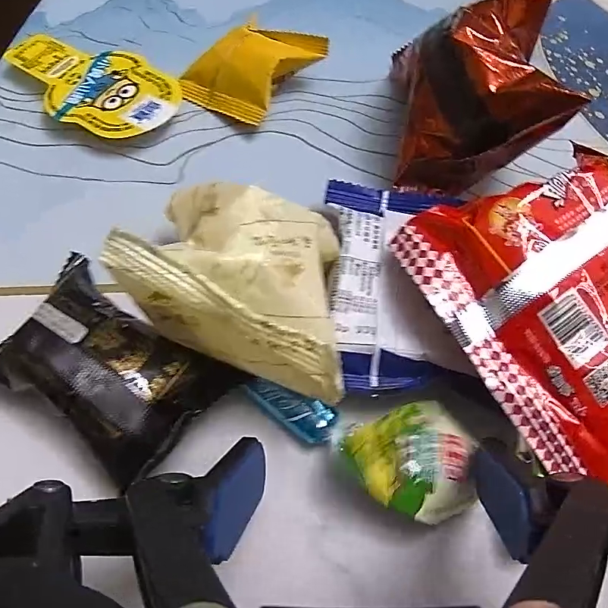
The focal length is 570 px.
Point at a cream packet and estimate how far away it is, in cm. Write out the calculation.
Pixel: (233, 280)
Edges: (112, 231), (331, 309)
Size in pixels = sqrt((331 - 112)^2 + (309 - 231)^2) = 232 px
True size: about 6.0 cm
Depth = focal length * true size / size in pixels = 570 * 6.0 / 232 = 14.7 cm
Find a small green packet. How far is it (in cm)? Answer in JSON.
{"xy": [412, 469], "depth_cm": 15.6}
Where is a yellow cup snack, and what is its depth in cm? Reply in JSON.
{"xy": [104, 90], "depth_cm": 22.4}
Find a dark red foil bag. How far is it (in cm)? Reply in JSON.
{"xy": [476, 98], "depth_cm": 18.5}
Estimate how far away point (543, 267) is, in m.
0.158
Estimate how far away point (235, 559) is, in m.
0.154
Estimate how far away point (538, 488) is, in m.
0.107
